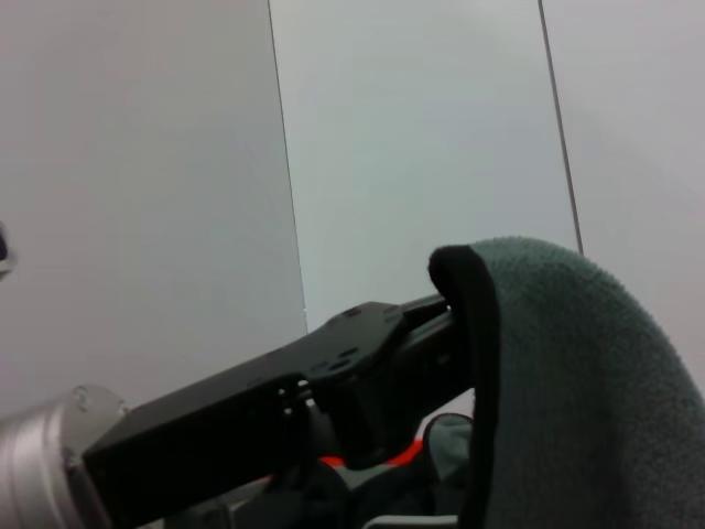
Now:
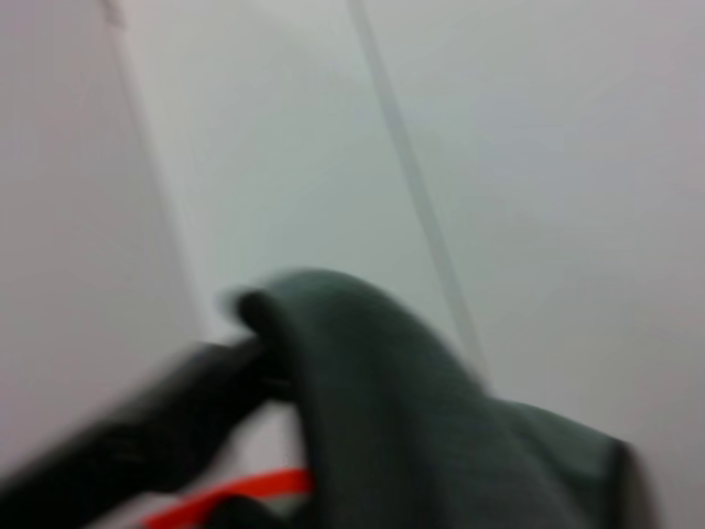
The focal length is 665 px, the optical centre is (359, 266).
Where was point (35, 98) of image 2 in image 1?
[179, 44]
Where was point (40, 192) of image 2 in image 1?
[173, 137]
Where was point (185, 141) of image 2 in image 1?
[317, 104]
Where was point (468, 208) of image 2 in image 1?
[628, 207]
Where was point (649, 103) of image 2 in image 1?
out of view
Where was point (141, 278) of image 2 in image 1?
[256, 235]
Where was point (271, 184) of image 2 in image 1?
[403, 157]
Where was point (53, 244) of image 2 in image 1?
[180, 190]
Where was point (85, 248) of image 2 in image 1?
[208, 199]
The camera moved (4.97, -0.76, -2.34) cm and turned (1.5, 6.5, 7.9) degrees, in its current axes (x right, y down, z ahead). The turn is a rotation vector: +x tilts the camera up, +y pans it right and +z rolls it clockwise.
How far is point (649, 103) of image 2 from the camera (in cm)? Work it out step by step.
Same point in image 1: out of view, so can't triangulate
Depth: about 46.5 cm
